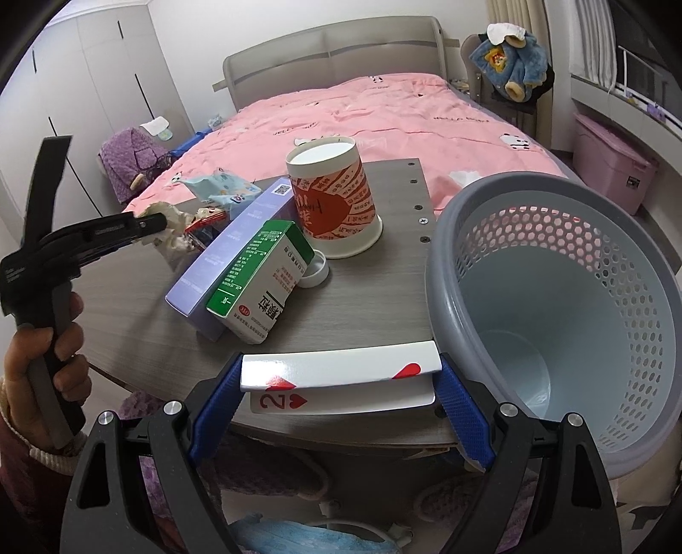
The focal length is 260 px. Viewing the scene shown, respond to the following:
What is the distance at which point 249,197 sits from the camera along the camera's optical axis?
23.1cm

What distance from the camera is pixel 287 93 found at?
1736 millimetres

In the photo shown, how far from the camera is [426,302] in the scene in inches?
6.55

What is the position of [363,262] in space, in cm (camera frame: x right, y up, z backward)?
(1.7, 1.8, -20.1)

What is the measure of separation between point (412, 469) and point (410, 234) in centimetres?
63.6

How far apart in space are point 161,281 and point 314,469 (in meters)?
0.58

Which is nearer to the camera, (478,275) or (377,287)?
(377,287)

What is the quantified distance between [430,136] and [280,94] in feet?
6.42

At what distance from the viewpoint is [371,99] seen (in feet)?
3.19

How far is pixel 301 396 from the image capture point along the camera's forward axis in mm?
110

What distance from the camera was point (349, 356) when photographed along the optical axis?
10.6 cm

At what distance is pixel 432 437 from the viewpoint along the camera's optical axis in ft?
0.37

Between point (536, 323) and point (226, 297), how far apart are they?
390 mm

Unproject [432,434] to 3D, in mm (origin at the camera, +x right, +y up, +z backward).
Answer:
(47, -77, -114)

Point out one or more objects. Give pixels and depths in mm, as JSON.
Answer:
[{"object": "purple box", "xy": [239, 239], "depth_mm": 180}, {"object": "white cap", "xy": [316, 273], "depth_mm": 189}, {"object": "grey perforated basket", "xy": [554, 192], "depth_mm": 187}, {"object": "red paper cup", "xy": [337, 200], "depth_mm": 175}]

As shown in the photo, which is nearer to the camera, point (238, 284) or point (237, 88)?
point (238, 284)

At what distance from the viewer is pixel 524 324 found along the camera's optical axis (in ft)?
1.06

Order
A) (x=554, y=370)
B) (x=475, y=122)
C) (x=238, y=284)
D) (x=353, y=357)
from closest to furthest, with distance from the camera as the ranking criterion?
(x=353, y=357) < (x=238, y=284) < (x=554, y=370) < (x=475, y=122)
